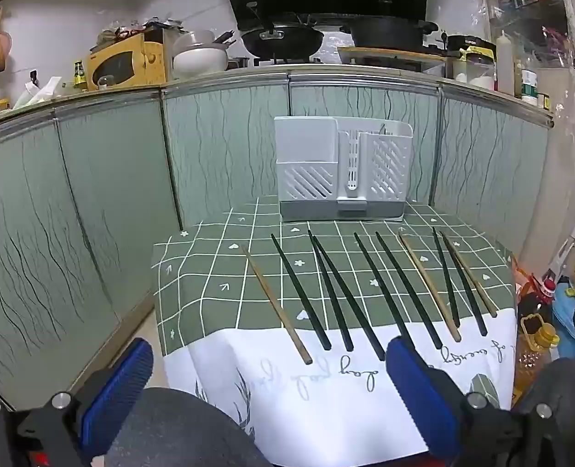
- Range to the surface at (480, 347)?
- Its depth is about 9.4 inches.
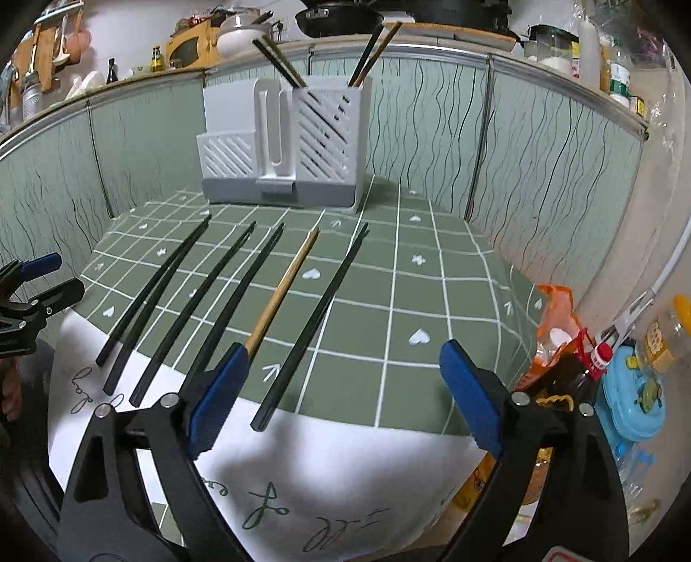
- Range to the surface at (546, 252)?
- Its depth is about 20.8 inches.
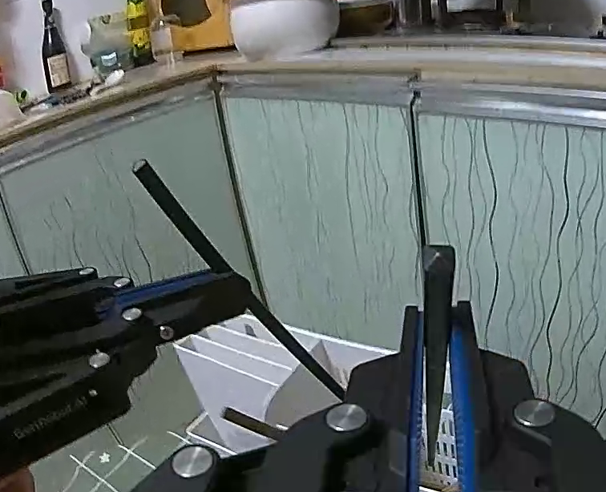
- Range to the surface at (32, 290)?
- Its depth is about 7.5 inches.
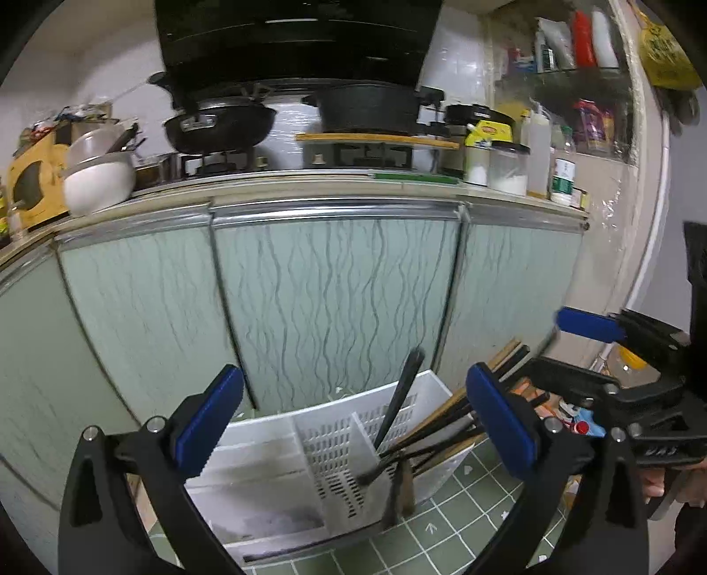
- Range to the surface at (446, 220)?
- Its depth is about 18.5 inches.
